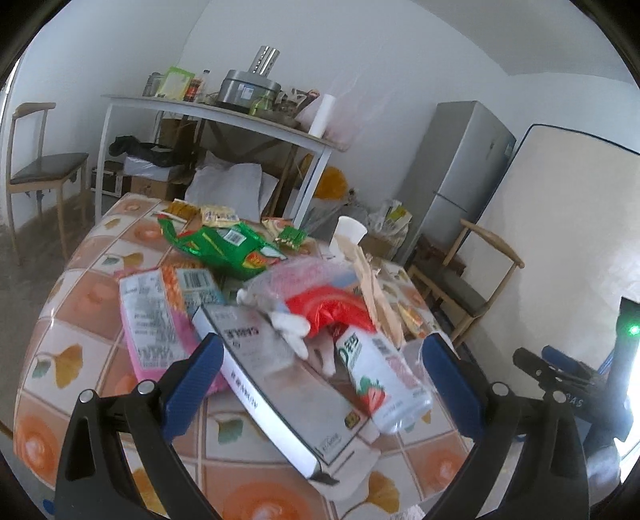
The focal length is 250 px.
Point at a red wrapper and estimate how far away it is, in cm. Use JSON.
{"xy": [332, 308], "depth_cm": 26.5}
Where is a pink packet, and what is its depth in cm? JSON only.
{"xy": [153, 320], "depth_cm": 20.2}
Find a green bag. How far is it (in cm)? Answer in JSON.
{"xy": [223, 248], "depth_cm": 39.2}
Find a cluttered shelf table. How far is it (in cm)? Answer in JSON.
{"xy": [223, 120], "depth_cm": 79.7}
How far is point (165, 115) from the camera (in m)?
1.29
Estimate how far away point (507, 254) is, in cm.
97.2
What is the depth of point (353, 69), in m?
1.57
